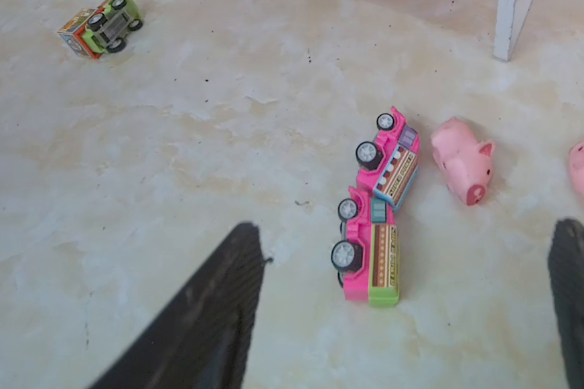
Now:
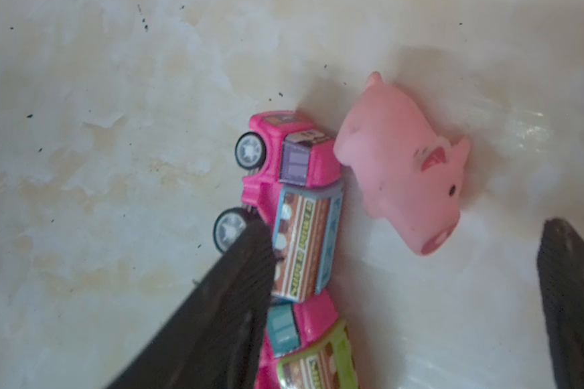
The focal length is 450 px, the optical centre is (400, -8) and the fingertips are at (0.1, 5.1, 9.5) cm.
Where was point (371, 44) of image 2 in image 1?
[448, 113]
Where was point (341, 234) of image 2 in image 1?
[409, 195]
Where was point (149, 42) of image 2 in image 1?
[308, 69]
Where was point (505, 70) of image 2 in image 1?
[519, 147]
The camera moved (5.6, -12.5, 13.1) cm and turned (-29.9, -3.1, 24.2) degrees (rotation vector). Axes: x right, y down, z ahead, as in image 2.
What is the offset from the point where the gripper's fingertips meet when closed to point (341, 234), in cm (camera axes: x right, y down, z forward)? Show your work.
In image 1: (409, 195)
Lens distortion: small
Corrected for the turn = (409, 195) rotated by (29.9, 3.1, -24.2) degrees = (460, -70)
Disparity in y = -70 - 234 = -304 px
Pixels from centre = -70 - (-8) = -62 px
Depth = (focal length × move down - pixels from centre × move ahead) / disparity = (450 × (-12.5) - (-62) × 13.1) / (-304) = (-5625 - (-812.2)) / (-304) = -4812.8 / (-304) = 15.8 cm
Right of the camera ≈ -2.1 cm
Down from the camera ≈ 7.9 cm
Offset = (right, down, depth) - fingertips = (-2.1, 7.9, 15.8) - (0.1, 5.1, 9.5) = (-2.2, 2.8, 6.3) cm
Between the fingers? no
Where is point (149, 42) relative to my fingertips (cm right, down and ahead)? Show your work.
In image 1: (308, 69)
Lens distortion: small
Corrected for the turn = (308, 69) rotated by (29.9, 3.1, -24.2) degrees = (320, -138)
Disparity in y = -138 - 42 = -180 px
Pixels from centre = -138 - (-8) = -130 px
Depth = (focal length × move down - pixels from centre × move ahead) / disparity = (450 × (-12.5) - (-130) × 13.1) / (-180) = (-5625 - (-1703)) / (-180) = -3922 / (-180) = 21.8 cm
Right of the camera = (x - centre x) × depth / focal length = (149 - 400) × 21.8 / 450 = -12.2 cm
Down from the camera = (y - centre y) × depth / focal length = (42 - (-8)) × 21.8 / 450 = 2.4 cm
Offset = (right, down, depth) - fingertips = (-12.2, 2.4, 21.8) - (0.1, 5.1, 9.5) = (-12.3, -2.7, 12.3) cm
Between the fingers? no
